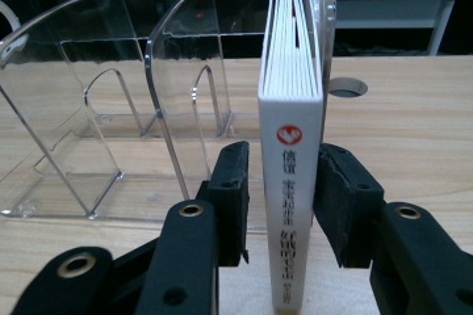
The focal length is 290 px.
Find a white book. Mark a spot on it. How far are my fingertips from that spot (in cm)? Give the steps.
Where the fingertips would meet: at (282, 174), depth: about 11.2 cm
White book: at (289, 84), depth: about 6.5 cm
Ahead = object depth - fingertip depth = 6.5 - 11.2 = -4.7 cm
Right of the fingertips: about -0.2 cm
Down from the fingertips: about -2.3 cm
Total distance = sqrt(ahead^2 + right^2 + down^2) = sqrt((-4.7)^2 + (-0.2)^2 + (-2.3)^2) = 5.2 cm
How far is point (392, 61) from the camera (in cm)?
37.4
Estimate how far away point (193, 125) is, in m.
0.191
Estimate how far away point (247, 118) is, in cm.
29.8
